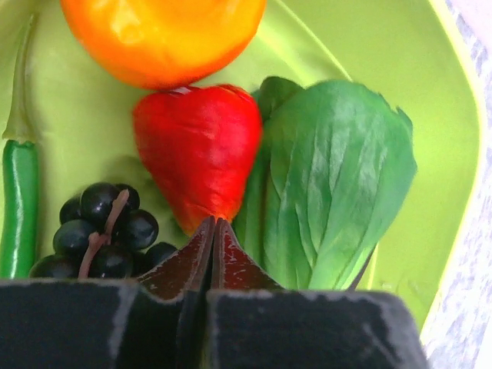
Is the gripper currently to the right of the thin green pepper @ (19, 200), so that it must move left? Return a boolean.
True
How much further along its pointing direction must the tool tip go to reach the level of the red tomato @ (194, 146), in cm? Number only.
1.3
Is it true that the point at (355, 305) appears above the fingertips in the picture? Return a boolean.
False
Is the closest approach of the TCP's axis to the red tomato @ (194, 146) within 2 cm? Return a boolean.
False
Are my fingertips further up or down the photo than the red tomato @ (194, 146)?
Down
